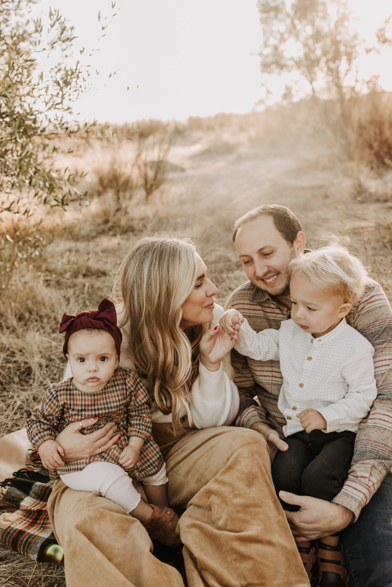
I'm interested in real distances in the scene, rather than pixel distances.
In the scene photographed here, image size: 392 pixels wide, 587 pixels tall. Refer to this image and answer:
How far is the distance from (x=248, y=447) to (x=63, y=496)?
0.96m

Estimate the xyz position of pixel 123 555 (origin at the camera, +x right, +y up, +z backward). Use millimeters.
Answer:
(-306, -1112, -1832)

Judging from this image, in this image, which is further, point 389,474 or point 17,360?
point 17,360

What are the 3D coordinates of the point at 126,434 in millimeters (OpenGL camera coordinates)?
(-380, -775, -2371)

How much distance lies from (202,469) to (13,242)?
3.08 m

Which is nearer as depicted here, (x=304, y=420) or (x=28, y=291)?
(x=304, y=420)

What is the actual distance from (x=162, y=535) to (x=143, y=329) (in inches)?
42.8

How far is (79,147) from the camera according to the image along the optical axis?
3.71 m

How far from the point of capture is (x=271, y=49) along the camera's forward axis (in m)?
16.1

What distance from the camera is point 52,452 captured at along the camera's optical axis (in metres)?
2.16

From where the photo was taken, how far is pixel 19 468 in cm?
303

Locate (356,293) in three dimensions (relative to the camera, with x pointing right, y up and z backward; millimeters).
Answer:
(862, -2, -2314)

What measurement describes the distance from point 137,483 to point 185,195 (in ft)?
24.9

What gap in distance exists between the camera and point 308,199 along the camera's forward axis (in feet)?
28.8

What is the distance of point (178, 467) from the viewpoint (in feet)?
7.91

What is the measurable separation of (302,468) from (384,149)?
28.0 ft

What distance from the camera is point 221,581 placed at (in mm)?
1812

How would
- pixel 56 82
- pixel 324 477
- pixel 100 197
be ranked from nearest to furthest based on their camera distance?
1. pixel 324 477
2. pixel 56 82
3. pixel 100 197

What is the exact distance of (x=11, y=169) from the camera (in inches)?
131

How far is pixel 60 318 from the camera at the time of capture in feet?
15.9

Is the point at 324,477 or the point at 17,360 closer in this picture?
the point at 324,477

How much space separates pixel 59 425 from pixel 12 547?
2.61ft

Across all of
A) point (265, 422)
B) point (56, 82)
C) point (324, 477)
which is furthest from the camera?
point (56, 82)
